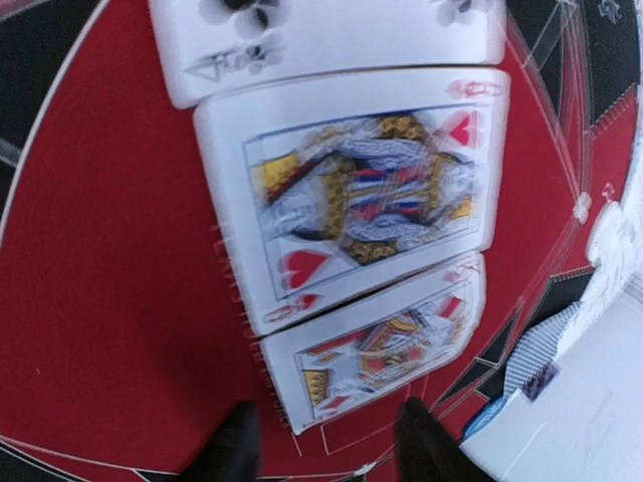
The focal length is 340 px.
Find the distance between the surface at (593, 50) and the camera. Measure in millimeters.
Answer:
105 mm
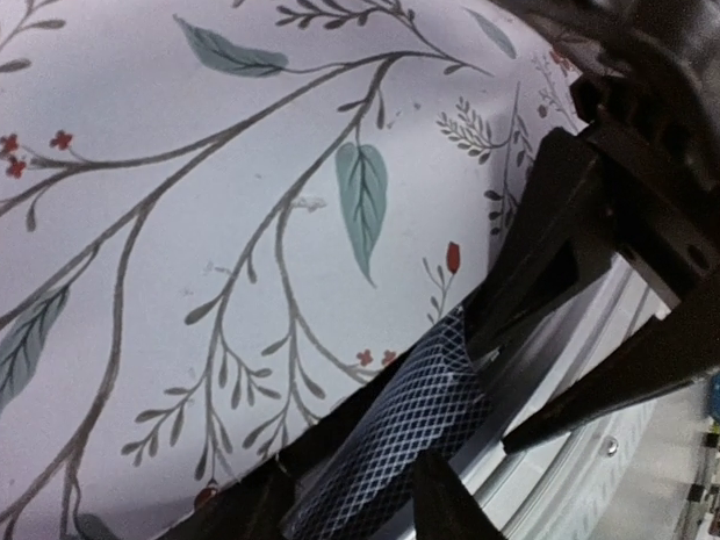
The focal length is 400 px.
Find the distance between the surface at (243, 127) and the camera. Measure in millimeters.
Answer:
77 mm
